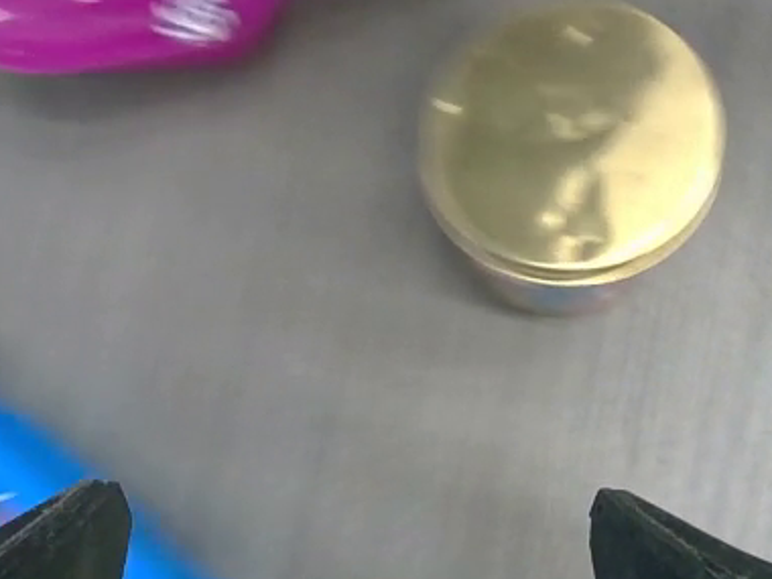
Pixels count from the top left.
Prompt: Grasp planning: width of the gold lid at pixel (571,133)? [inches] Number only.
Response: 3.3

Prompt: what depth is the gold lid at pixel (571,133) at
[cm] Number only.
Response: 22.5

